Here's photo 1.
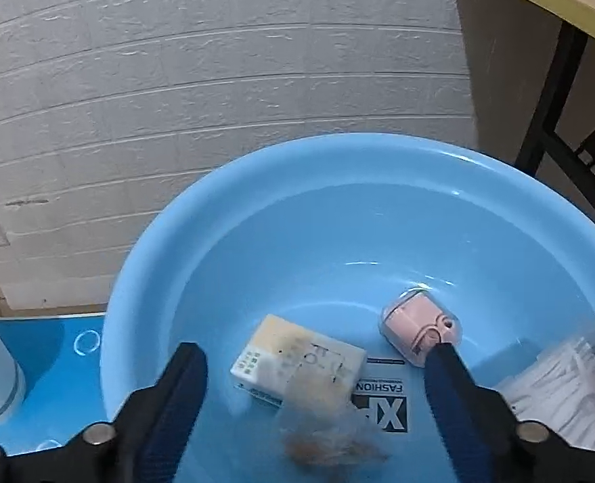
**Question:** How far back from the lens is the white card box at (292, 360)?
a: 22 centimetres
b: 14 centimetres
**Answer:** a

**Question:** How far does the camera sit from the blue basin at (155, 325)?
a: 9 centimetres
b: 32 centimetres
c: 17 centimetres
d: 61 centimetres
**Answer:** c

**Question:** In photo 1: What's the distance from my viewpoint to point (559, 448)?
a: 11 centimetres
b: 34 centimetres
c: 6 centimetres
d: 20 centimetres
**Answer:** c

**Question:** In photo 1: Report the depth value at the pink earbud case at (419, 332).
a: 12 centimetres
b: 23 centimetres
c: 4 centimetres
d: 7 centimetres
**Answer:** b

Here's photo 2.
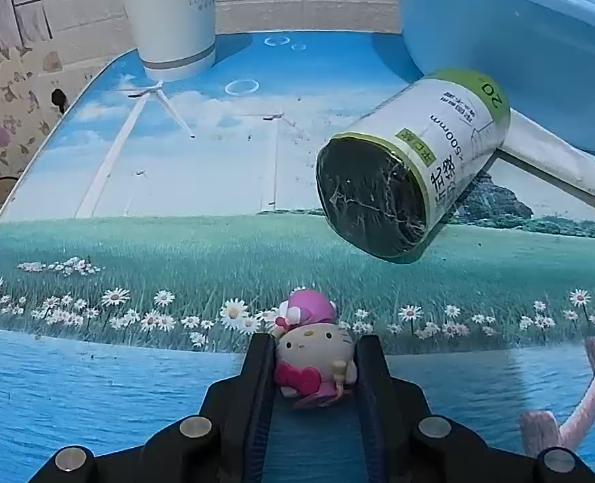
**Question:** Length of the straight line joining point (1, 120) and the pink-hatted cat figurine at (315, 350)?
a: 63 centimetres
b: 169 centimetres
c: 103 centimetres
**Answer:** c

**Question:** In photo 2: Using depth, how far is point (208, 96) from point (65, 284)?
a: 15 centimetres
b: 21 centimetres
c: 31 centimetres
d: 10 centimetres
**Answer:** a

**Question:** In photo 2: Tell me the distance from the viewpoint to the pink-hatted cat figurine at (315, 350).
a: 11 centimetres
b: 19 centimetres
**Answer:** a

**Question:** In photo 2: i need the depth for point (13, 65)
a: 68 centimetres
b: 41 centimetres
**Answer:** a

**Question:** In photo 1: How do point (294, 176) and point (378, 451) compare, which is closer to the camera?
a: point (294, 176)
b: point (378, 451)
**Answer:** b

